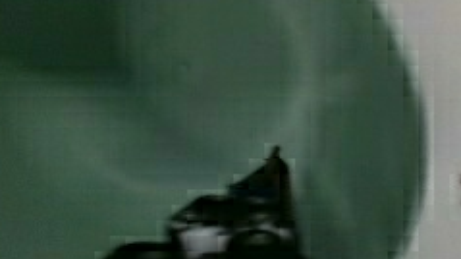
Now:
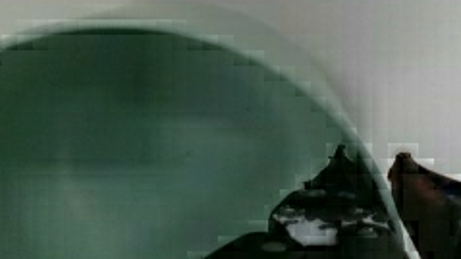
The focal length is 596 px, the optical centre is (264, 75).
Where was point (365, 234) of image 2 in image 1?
on the gripper
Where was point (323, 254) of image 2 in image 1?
on the gripper
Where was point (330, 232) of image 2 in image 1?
on the gripper
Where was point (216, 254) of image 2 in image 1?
on the gripper
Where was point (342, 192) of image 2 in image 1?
on the gripper
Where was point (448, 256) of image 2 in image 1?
on the gripper
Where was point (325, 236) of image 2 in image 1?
on the gripper
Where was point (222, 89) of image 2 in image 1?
out of view
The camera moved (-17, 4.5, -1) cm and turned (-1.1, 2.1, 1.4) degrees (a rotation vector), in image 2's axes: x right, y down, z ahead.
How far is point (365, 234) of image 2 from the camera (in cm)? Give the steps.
Match in image 1: it moves with the camera, so can't triangulate
Depth ≈ 11.8 cm
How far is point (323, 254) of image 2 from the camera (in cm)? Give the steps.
Match in image 1: it moves with the camera, so can't triangulate
Depth ≈ 10.7 cm
